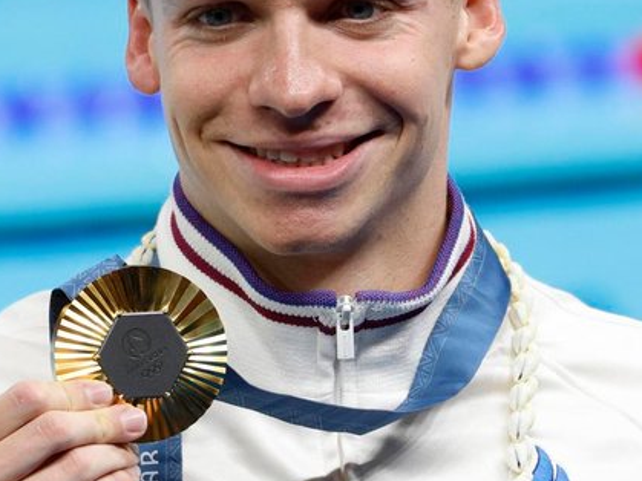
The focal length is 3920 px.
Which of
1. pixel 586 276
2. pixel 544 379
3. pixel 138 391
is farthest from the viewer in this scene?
pixel 586 276

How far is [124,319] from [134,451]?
0.36 ft

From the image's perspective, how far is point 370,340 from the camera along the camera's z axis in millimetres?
3054

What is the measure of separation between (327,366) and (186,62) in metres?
0.30

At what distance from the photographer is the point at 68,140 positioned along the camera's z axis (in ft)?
30.3

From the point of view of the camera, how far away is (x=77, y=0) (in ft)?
33.6

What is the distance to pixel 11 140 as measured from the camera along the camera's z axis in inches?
364

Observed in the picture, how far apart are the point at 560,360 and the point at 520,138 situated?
612cm

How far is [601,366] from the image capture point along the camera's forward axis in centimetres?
322

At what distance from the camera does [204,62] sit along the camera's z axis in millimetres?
2856

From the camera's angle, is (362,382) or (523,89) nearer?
(362,382)

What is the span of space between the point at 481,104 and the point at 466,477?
646 centimetres

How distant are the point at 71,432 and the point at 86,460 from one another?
0.07ft

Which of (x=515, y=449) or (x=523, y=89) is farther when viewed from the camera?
(x=523, y=89)

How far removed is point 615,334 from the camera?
3301 millimetres

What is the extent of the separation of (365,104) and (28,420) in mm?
468

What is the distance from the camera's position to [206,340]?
9.04 ft

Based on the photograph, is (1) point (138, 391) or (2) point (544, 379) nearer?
(1) point (138, 391)

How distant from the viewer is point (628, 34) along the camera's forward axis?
991 centimetres

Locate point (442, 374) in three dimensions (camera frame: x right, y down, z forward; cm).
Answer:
(9, 11, 307)

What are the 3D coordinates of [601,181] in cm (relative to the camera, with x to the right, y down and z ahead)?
(64, -14, 900)

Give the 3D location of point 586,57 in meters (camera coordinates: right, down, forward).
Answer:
(0.66, -0.45, 9.70)

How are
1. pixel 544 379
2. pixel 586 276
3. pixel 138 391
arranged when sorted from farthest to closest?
pixel 586 276 → pixel 544 379 → pixel 138 391
